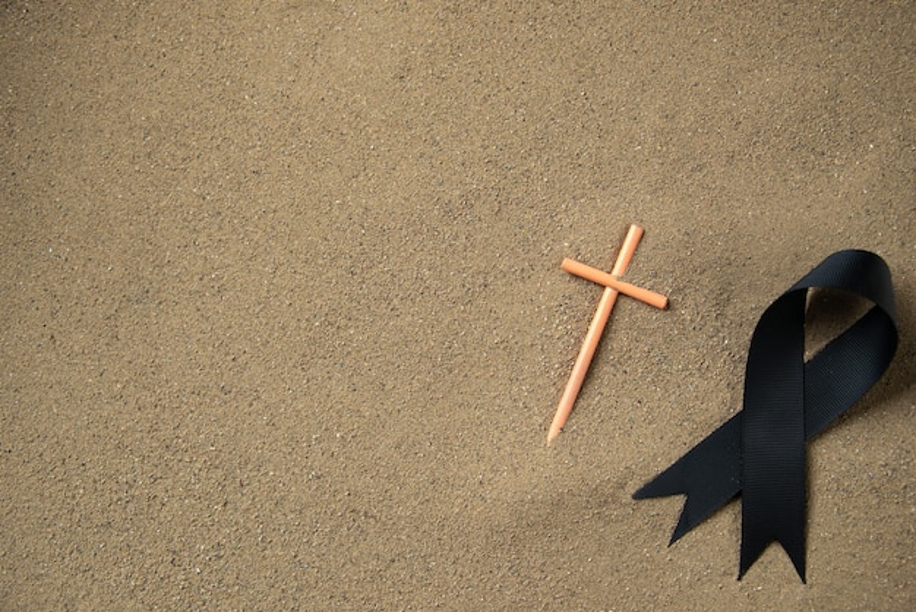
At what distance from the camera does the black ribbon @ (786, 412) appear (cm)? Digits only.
50.6

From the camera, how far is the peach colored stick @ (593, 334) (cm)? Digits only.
51.3

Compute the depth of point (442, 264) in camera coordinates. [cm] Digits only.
52.2

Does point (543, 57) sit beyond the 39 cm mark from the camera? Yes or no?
Yes.

